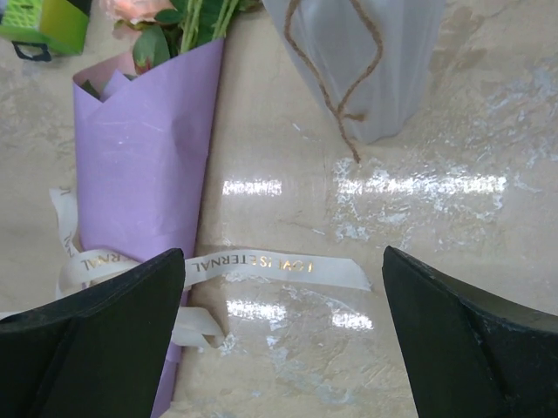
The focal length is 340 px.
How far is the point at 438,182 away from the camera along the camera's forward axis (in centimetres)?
28.5

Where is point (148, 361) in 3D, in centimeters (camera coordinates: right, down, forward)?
(-4.4, 4.8, 11.0)

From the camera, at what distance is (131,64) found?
354 mm

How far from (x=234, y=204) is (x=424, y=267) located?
0.241 metres

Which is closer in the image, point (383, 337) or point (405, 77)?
point (405, 77)

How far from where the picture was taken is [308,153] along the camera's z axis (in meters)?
0.316

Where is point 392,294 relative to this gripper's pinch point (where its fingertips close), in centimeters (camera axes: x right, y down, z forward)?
(4.4, 1.4, -1.3)

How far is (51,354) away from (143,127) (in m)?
0.264

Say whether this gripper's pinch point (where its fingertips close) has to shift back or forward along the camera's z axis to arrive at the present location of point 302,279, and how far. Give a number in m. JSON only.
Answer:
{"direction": "forward", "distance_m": 0.165}

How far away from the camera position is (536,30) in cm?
26.8

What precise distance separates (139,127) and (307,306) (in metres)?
0.218

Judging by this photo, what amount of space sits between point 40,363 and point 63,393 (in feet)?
0.038

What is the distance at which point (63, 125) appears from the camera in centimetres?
39.6

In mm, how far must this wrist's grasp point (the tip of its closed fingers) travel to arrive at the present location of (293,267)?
171

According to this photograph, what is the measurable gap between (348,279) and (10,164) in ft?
1.405

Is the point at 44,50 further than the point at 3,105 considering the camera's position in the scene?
No

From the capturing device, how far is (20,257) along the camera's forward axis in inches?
16.09

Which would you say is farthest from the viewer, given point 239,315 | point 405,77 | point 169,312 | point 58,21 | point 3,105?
point 3,105

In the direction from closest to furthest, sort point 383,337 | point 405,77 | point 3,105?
point 405,77 → point 383,337 → point 3,105

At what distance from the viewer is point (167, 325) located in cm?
12.8

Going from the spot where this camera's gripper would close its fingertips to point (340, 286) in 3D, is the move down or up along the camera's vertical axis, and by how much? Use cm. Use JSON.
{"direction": "down", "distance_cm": 4.6}

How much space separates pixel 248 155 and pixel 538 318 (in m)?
0.286

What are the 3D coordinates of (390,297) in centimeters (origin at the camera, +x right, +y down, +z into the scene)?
(4.2, 3.4, 13.9)

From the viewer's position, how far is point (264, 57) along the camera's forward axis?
1.083 feet

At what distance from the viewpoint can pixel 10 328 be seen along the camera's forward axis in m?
0.061

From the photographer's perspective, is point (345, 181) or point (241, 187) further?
point (241, 187)

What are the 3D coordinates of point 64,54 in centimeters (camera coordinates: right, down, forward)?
(-25.5, -18.4, 38.9)
